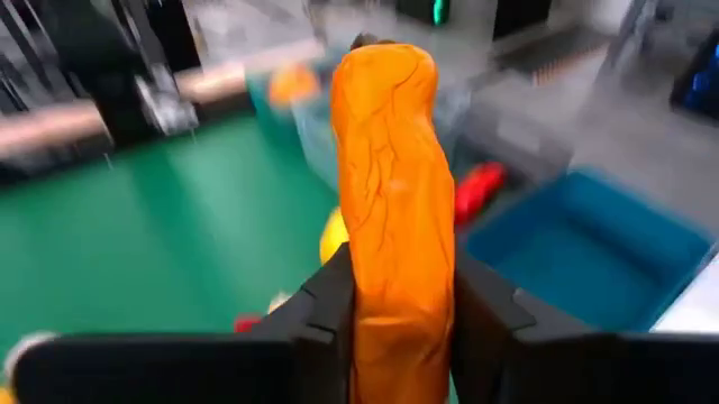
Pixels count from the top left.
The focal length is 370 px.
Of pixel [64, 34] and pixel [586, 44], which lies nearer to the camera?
pixel [64, 34]

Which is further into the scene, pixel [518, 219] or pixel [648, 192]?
pixel [648, 192]

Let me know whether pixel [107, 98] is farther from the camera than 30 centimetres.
yes

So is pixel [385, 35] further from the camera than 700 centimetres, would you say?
no

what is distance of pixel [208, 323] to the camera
32.4 centimetres

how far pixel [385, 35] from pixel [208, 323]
342.1 centimetres

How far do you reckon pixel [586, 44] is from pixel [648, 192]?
184.2 centimetres

